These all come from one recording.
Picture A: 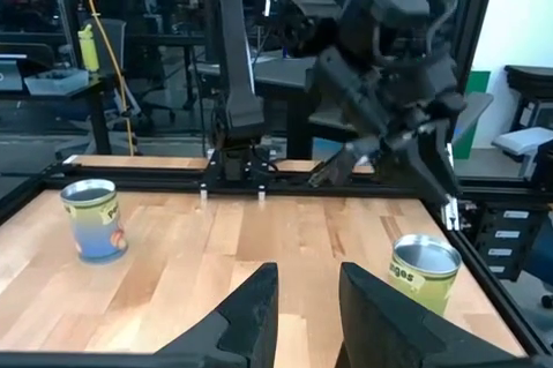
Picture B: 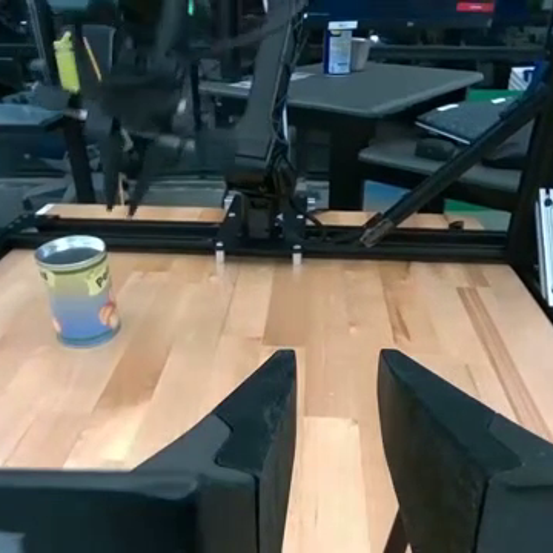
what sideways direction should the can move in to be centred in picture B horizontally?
right
